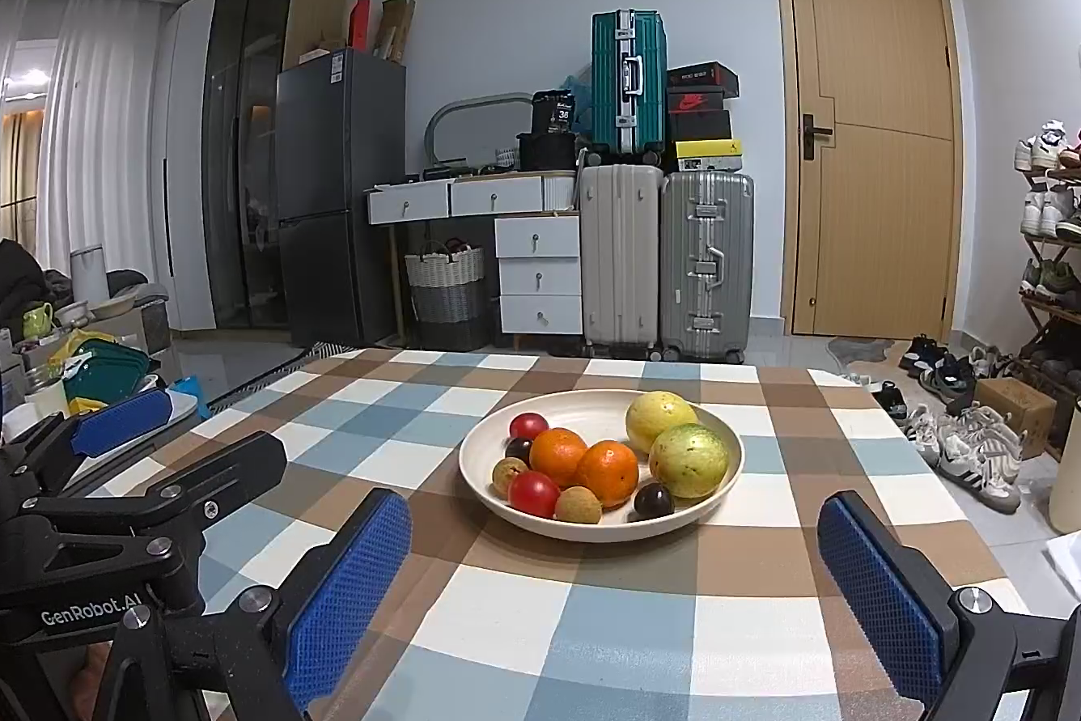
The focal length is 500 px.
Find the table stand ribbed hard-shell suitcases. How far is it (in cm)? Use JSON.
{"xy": [705, 267], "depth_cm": 176.6}
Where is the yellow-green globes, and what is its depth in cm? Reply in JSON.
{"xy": [689, 461], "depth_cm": 28.8}
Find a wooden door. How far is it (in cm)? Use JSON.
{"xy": [871, 137], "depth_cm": 195.0}
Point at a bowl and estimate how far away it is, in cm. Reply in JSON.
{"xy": [592, 530], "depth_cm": 24.8}
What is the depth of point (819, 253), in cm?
216.7
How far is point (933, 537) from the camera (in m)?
0.25
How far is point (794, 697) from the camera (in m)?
0.16
